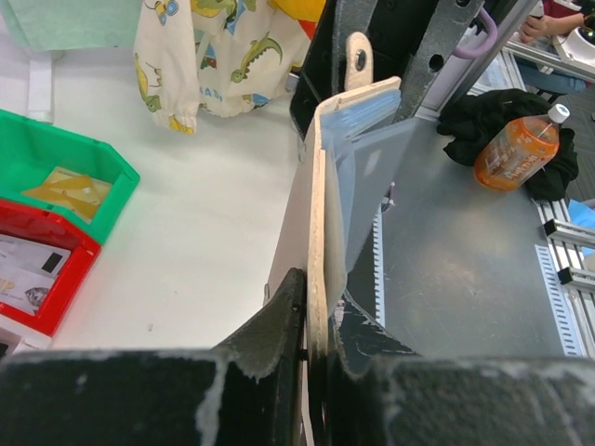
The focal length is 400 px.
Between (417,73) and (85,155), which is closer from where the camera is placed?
(417,73)

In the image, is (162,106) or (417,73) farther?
(162,106)

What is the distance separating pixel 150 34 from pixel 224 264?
0.994 ft

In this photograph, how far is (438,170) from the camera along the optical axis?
812 mm

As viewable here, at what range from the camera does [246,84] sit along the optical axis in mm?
635

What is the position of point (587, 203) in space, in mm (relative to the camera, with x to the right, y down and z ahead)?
(1626, -107, 2159)

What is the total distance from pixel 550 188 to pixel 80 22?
919 millimetres

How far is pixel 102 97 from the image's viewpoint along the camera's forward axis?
2.221 ft

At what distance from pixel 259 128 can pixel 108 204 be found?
1.007 ft

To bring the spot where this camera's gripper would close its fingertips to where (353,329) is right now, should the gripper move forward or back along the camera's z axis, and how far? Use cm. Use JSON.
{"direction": "back", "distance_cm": 6.2}

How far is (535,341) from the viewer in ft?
2.142

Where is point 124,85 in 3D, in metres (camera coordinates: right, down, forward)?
(-0.297, -0.237, 0.704)

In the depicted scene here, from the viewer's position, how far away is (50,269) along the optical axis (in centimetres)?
49.7

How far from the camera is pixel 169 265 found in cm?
55.9

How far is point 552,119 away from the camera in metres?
0.690

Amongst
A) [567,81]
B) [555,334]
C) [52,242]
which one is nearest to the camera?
[52,242]

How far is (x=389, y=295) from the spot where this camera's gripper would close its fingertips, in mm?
504

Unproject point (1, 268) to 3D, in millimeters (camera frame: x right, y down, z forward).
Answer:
(-345, 53, 483)

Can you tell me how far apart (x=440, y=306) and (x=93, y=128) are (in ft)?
2.024

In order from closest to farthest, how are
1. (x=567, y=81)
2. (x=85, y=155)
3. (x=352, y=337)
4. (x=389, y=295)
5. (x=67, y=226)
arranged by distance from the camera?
(x=352, y=337) < (x=67, y=226) < (x=85, y=155) < (x=389, y=295) < (x=567, y=81)

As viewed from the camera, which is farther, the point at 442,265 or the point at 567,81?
the point at 567,81

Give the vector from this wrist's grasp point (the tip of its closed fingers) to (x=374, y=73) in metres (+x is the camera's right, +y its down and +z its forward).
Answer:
(0.039, -0.106, 0.082)

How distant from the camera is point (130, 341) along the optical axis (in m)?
0.496

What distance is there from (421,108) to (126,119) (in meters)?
0.620

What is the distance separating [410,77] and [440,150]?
69.7cm

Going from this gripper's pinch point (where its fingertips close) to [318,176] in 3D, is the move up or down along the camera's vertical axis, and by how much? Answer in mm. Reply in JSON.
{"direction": "up", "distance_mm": 34}

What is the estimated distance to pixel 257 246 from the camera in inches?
24.00
